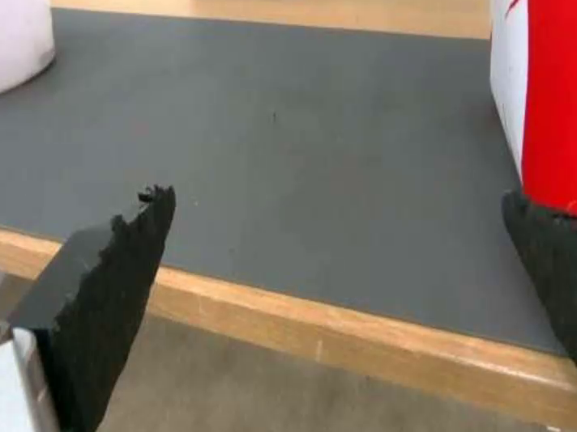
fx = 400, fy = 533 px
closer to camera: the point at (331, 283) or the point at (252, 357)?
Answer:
the point at (331, 283)
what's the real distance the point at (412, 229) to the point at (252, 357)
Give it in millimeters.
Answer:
939 millimetres
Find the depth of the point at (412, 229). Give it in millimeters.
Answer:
254 millimetres
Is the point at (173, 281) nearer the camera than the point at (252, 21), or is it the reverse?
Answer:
the point at (173, 281)
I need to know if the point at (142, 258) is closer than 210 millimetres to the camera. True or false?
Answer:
true
